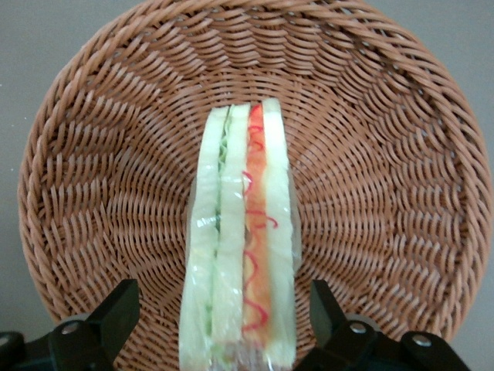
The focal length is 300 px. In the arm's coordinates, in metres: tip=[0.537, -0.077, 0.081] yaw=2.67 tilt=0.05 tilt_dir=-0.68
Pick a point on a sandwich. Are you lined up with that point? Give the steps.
Sandwich: pixel (241, 232)
Spot straight below the gripper: (226, 285)
Offset right in the image ≈ 0.010 m
Offset up in the image ≈ 0.035 m
Image right, in the arm's axes = (cos(yaw), sin(yaw)) = (cos(2.67), sin(2.67)) = (-0.891, 0.454)
Image up, in the arm's axes = (-sin(yaw), cos(yaw)) = (-0.454, -0.891)
Move = offset right × image right + offset up × image up = 0.010 × (-0.891, 0.454) + 0.035 × (-0.454, -0.891) = (-0.025, -0.027) m
New position = tip + move = (0.537, -0.077) + (-0.025, -0.027) = (0.512, -0.104) m
Distance to move = √((-0.025)² + (-0.027)²) = 0.037 m
Lined up (within 0.02 m)? 0.037 ≥ 0.02, so no
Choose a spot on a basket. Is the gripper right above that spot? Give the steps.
Basket: pixel (93, 162)
Spot straight below the gripper: (226, 285)
Offset right in the image ≈ -0.100 m
Offset up in the image ≈ 0.064 m
Image right, in the arm's axes = (cos(yaw), sin(yaw)) = (cos(2.67), sin(2.67)) = (-0.891, 0.454)
Image up, in the arm's axes = (-sin(yaw), cos(yaw)) = (-0.454, -0.891)
Move = offset right × image right + offset up × image up = -0.100 × (-0.891, 0.454) + 0.064 × (-0.454, -0.891) = (0.060, -0.102) m
New position = tip + move = (0.537, -0.077) + (0.060, -0.102) = (0.597, -0.179) m
Distance to move = √(0.060² + (-0.102)²) = 0.118 m
Lined up (within 0.02 m)? 0.118 ≥ 0.02, so no
